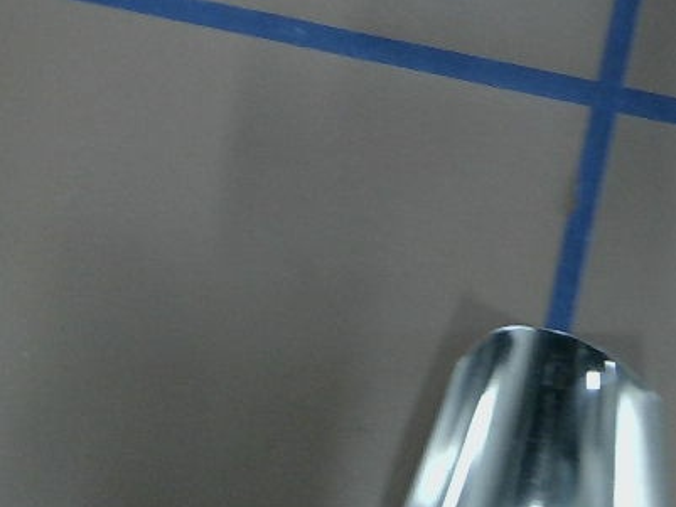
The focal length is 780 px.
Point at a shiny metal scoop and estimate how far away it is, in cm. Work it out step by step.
Pixel: (538, 472)
Edges: (427, 445), (659, 445)
Apparent size = 659 - 427 = 232 px
Physical size ≈ 8.6 cm
Distance = focal length * physical size / apparent size = 780 * 8.6 / 232 = 28.9 cm
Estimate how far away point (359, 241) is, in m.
0.290
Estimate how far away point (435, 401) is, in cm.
28.6
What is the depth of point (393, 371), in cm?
28.7
